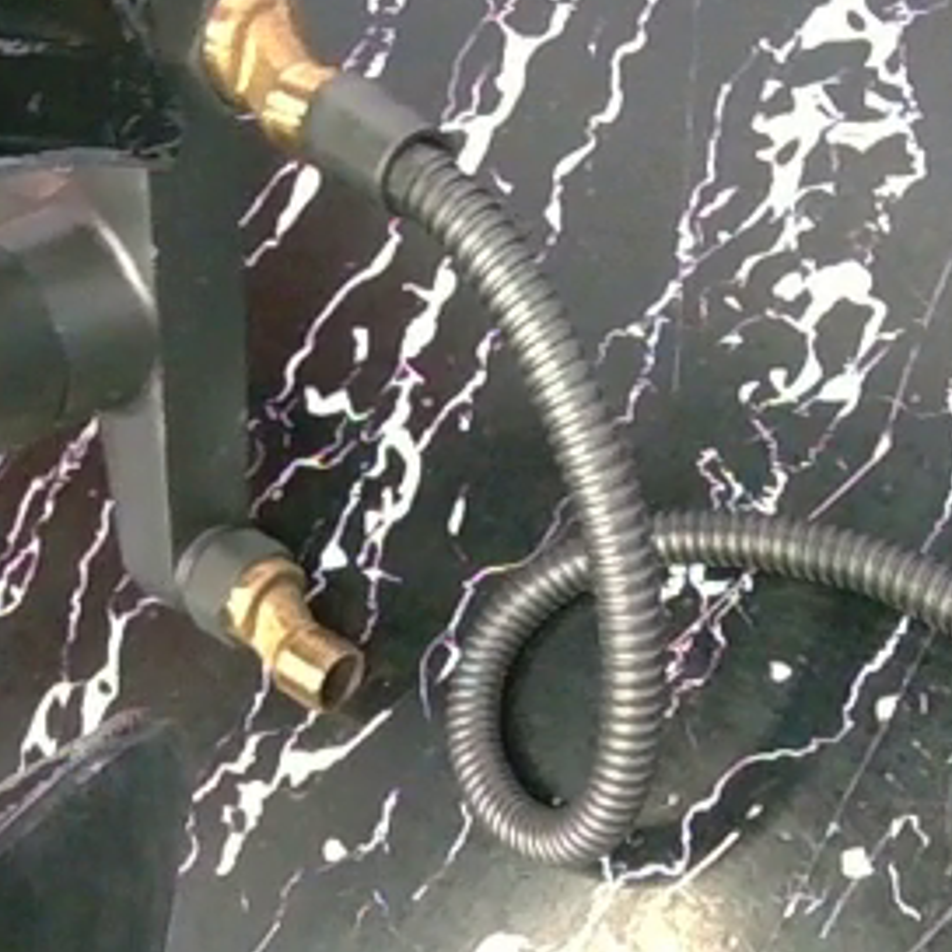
Does the fitting at (x=257, y=57) stretch wider than 1 centimetre?
yes

Checking: how far is the fitting at (x=257, y=57) from my camera right now?
approx. 27.8 centimetres

